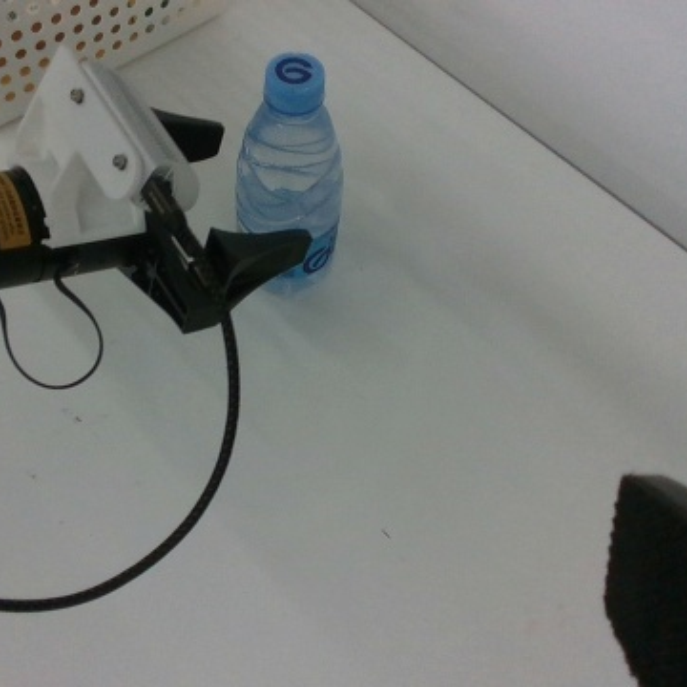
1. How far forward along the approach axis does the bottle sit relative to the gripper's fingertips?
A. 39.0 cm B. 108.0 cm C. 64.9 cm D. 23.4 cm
A.
